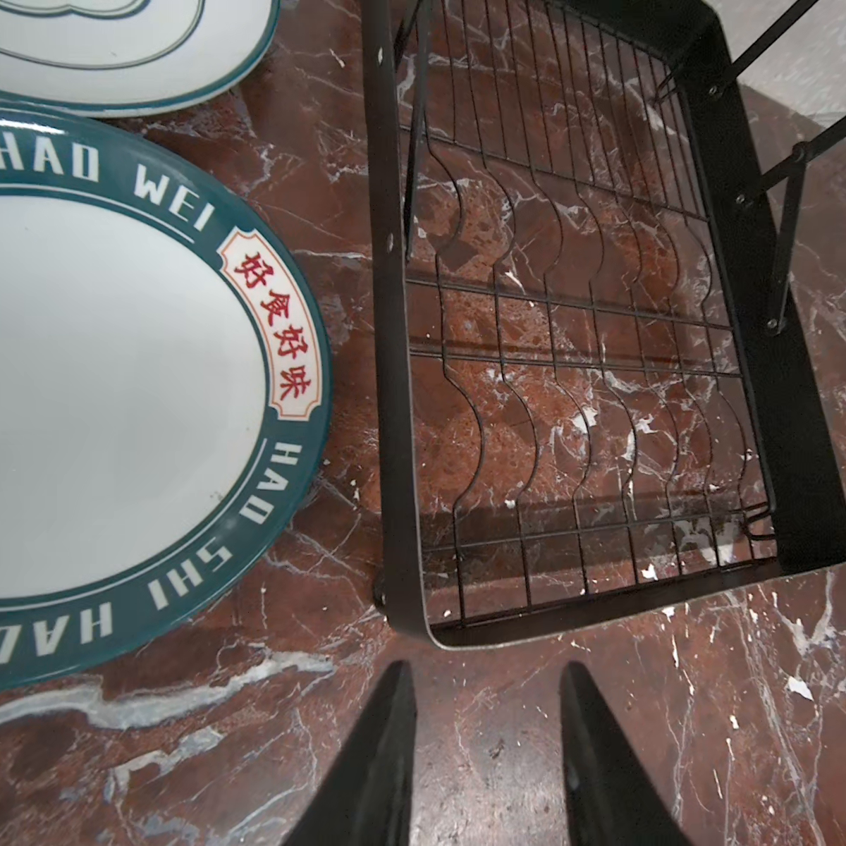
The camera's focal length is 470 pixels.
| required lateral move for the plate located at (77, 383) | left |
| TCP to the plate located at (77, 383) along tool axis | 110 mm |
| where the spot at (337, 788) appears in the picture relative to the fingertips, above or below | below |
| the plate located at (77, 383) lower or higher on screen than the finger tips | higher |
